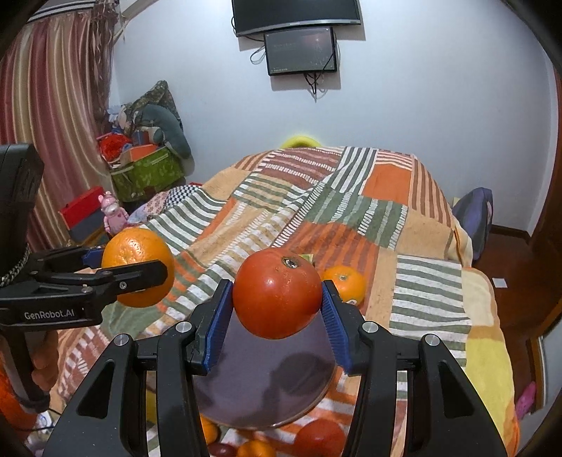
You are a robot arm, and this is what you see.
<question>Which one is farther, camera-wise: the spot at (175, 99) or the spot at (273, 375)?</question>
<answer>the spot at (175, 99)</answer>
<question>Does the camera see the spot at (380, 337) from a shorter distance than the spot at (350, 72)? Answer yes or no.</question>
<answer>yes</answer>
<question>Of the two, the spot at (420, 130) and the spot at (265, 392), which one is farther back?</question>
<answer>the spot at (420, 130)</answer>
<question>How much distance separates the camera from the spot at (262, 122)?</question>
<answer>1253 millimetres</answer>
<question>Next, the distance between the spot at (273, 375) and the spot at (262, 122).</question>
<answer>1359 millimetres</answer>
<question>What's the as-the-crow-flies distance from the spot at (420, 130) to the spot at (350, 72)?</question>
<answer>524 millimetres</answer>
